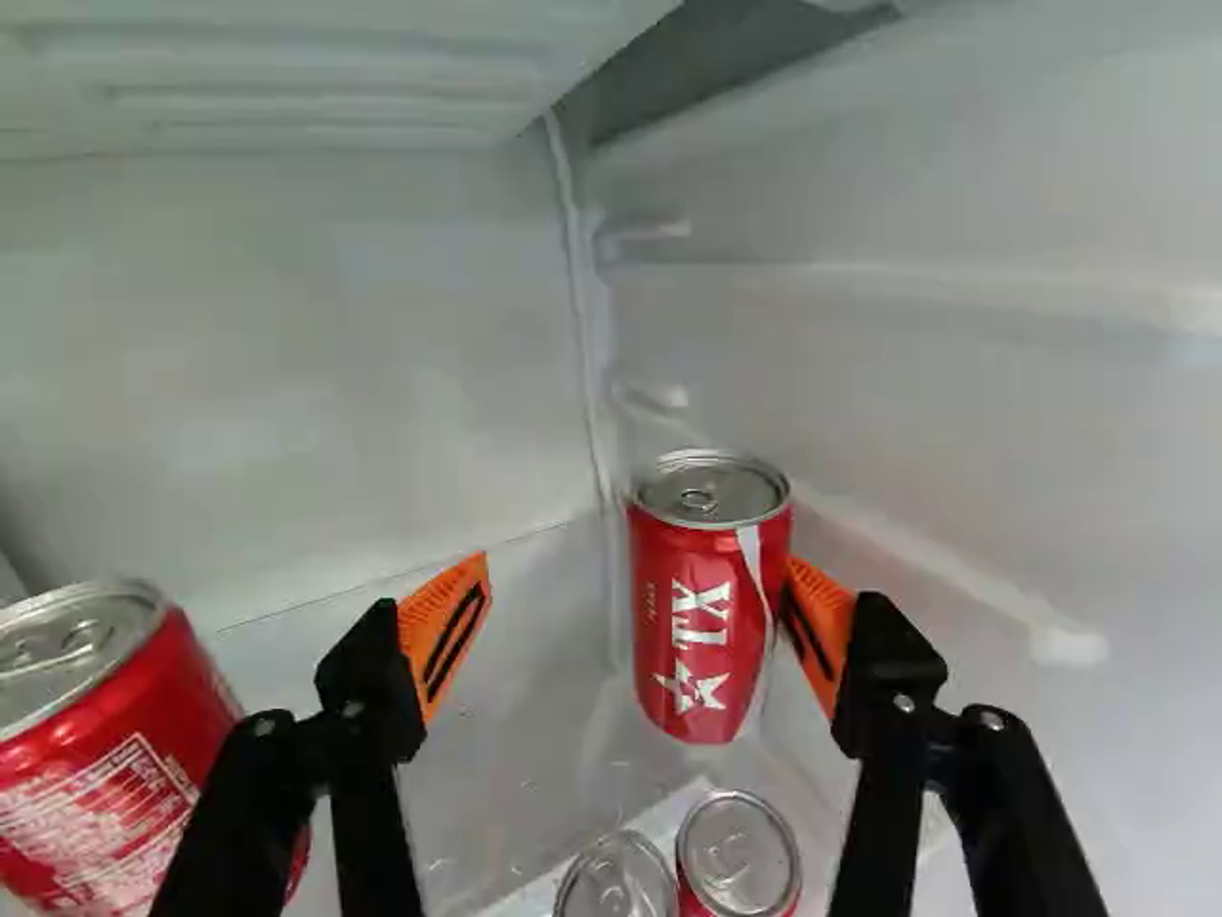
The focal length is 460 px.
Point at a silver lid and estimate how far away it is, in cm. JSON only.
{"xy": [739, 860], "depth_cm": 19.9}
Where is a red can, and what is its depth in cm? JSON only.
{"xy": [121, 711], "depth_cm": 9.3}
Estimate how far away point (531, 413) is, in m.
0.314
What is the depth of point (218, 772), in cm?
9.6
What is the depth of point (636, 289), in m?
0.263
